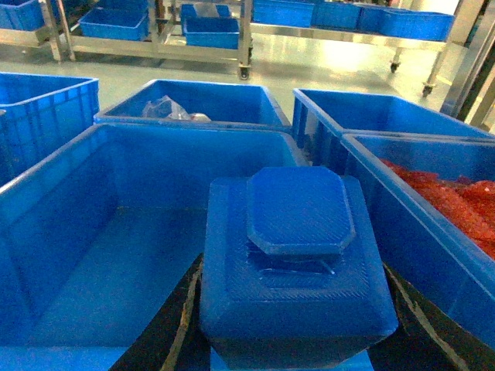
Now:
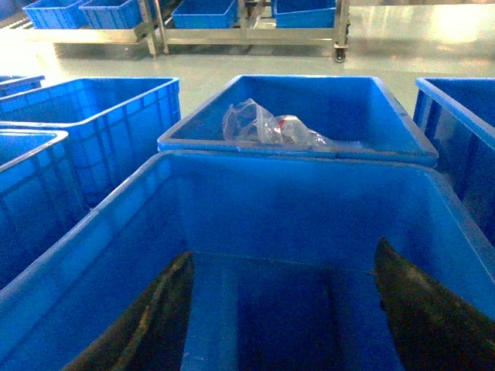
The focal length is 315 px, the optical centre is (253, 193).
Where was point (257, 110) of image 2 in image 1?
[172, 107]
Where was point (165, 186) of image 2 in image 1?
[103, 148]
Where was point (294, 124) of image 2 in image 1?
[202, 119]
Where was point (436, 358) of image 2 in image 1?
on the gripper
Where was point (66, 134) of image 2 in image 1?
[4, 111]
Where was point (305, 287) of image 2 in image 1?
hidden
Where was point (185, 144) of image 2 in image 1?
[117, 118]
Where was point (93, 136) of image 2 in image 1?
[25, 118]
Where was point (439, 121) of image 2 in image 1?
[307, 120]
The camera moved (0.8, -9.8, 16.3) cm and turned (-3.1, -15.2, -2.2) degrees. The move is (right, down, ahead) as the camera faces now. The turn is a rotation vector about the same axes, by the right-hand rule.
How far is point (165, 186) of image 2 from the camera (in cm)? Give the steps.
Same point in image 1: (103, 148)
Lens distortion: small
Corrected for the turn = (103, 148) rotated by (3.1, 15.2, 2.2) degrees = (197, 131)
Shift in y = 131 - 186 = -55 px
Pixels from centre = 131 - 193 = -62 px
Depth = (focal length * move down - pixels from centre * move ahead) / shift = (315 * (-9.8) - (-62) * 16.3) / (-55) = (-3087 - (-1010.6)) / (-55) = -2076.4 / (-55) = 37.8 cm
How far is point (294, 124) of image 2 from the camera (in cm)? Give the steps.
Same point in image 1: (202, 119)
Lens distortion: small
Corrected for the turn = (202, 119) rotated by (3.1, 15.2, 2.2) degrees = (289, 101)
Shift in y = 101 - 124 = -23 px
Pixels from centre = 101 - 193 = -92 px
Depth = (focal length * move down - pixels from centre * move ahead) / shift = (315 * (-9.8) - (-92) * 16.3) / (-23) = (-3087 - (-1499.6)) / (-23) = -1587.4 / (-23) = 69.0 cm
